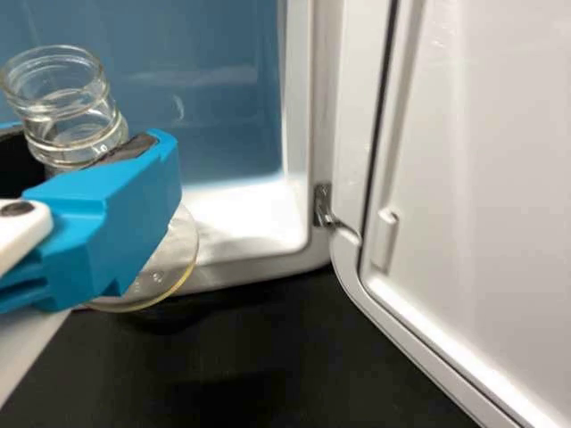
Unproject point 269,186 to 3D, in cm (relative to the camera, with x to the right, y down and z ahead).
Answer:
(-0.9, -2.2, 31.0)

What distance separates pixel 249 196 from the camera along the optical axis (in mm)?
301

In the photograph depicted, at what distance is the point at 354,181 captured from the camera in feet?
0.686

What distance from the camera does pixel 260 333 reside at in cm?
24.2

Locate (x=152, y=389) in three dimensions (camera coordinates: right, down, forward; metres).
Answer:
(-0.071, 0.096, 0.215)

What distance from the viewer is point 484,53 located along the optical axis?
0.136 metres

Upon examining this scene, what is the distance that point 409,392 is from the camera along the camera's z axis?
211 millimetres

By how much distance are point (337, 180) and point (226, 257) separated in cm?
8.8

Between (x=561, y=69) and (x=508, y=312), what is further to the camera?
(x=508, y=312)

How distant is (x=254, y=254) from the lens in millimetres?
255

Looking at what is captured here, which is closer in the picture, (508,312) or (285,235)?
(508,312)

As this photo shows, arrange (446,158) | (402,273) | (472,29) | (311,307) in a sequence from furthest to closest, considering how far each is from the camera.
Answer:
(311,307)
(402,273)
(446,158)
(472,29)

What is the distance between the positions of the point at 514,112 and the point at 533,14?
0.030 meters

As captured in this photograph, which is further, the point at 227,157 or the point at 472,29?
the point at 227,157

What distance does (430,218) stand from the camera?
17.8cm

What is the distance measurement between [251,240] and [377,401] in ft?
0.400

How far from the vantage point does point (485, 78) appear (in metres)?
0.139

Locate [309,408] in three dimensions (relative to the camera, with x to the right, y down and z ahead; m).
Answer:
(0.014, 0.102, 0.205)

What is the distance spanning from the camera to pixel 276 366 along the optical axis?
0.225 m

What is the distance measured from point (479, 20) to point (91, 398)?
25.0cm

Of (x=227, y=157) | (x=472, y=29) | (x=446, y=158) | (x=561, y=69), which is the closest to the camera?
(x=561, y=69)

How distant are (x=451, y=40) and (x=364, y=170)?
71mm

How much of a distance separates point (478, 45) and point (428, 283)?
0.107 m
